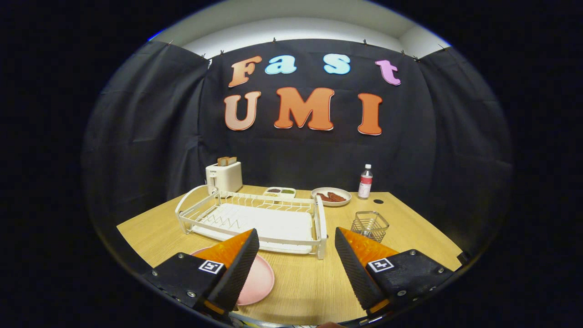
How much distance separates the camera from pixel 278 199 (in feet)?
1.72

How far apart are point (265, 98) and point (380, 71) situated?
2.716 feet

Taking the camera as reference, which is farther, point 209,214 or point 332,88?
point 332,88

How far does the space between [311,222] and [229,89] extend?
1083 mm

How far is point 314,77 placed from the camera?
761 mm

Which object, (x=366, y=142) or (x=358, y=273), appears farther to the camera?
(x=366, y=142)

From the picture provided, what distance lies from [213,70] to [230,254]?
134.1cm

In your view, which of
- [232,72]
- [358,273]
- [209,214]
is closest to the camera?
[358,273]

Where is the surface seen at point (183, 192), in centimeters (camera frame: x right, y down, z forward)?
(-76.0, 17.1, 78.4)

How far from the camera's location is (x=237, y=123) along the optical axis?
88.3 cm

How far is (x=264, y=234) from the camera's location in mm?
370

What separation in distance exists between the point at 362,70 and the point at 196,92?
116.8 centimetres

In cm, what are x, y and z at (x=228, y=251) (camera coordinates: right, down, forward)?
(-5.4, 7.4, 9.3)

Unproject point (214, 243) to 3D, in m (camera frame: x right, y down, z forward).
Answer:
(-0.215, 0.223, 0.305)

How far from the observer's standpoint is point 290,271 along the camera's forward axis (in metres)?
0.24

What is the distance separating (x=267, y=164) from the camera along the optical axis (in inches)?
35.44

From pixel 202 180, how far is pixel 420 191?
153.9 centimetres

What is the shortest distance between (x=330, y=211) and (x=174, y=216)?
1.988 ft

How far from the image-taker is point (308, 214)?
51.1cm

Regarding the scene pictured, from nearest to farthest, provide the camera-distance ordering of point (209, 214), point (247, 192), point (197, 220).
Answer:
point (197, 220) < point (209, 214) < point (247, 192)

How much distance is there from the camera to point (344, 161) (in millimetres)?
831

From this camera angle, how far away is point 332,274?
9.03 inches

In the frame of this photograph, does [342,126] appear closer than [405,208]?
No
